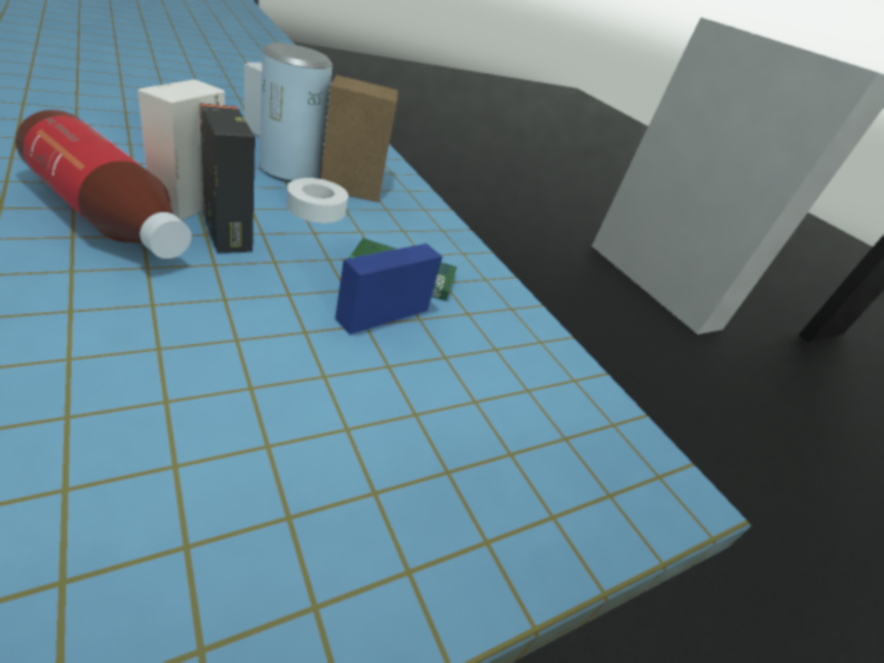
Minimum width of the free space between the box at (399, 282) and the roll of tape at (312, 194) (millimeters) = 134 mm
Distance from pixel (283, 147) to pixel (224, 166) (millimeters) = 162 mm
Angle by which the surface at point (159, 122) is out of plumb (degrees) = 0°
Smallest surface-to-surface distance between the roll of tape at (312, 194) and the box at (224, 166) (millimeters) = 51 mm
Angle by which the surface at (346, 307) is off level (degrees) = 90°
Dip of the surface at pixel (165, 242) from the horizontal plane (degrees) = 90°
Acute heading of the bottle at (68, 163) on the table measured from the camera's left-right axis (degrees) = 39°
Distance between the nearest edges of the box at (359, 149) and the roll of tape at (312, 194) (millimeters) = 14 mm
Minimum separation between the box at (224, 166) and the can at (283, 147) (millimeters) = 94 mm
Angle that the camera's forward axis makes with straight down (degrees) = 54°
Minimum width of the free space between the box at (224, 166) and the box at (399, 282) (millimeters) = 106 mm
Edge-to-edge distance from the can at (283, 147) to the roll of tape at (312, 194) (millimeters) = 25 mm
